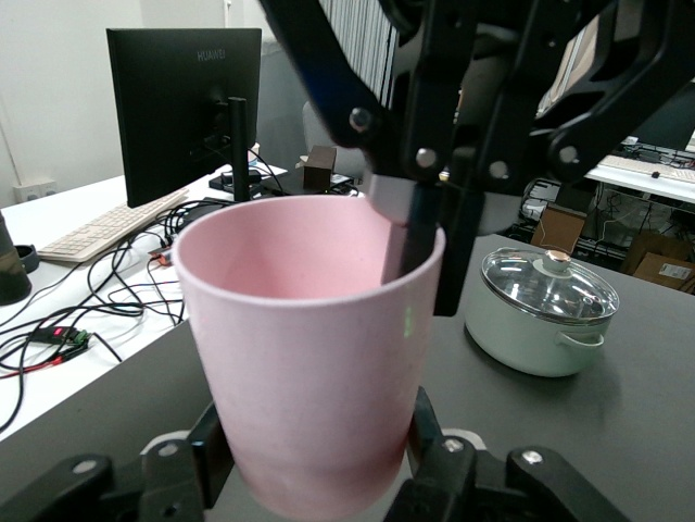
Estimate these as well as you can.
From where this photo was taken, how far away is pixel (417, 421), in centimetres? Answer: Roughly 13.2 centimetres.
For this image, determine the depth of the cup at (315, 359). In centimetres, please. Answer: Roughly 8.8 centimetres.
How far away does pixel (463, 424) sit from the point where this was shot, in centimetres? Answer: Roughly 64.2 centimetres.
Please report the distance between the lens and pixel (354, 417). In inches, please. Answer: Roughly 4.0 inches.
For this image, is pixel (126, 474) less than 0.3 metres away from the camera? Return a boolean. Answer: True
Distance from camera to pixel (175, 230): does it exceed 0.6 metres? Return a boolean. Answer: True
